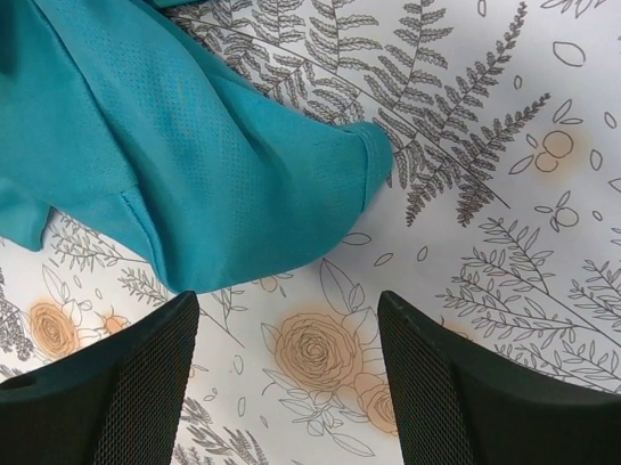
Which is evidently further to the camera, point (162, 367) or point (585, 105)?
point (585, 105)

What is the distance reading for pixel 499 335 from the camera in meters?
0.17

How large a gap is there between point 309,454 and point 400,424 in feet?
0.37

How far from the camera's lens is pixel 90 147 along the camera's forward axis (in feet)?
0.49

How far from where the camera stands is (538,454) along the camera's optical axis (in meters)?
0.06

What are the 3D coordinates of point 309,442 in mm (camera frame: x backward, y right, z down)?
(-216, -1, 103)

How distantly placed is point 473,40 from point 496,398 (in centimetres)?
12.0

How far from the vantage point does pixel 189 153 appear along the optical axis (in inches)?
5.89

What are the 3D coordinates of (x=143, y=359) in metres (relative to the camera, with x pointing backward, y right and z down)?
(-0.095, -0.036, 0.028)

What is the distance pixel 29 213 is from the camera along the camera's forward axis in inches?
8.86

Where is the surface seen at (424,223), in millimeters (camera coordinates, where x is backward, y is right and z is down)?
(-168, 42, -3)

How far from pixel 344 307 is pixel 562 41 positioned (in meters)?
0.12

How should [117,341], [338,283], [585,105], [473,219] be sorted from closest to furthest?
1. [117,341]
2. [585,105]
3. [473,219]
4. [338,283]

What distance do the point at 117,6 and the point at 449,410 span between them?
14.9 cm

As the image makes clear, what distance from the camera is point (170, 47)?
5.69 inches

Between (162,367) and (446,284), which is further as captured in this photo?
(446,284)

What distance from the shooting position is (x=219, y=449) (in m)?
0.24

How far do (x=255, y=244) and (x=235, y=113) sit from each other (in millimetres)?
47

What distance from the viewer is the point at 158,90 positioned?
142 mm

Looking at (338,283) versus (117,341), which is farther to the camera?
(338,283)

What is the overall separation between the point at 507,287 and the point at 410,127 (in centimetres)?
6.7

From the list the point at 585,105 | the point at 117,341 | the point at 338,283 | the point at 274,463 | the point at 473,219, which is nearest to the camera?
the point at 117,341

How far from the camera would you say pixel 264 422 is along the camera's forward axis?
0.22 m
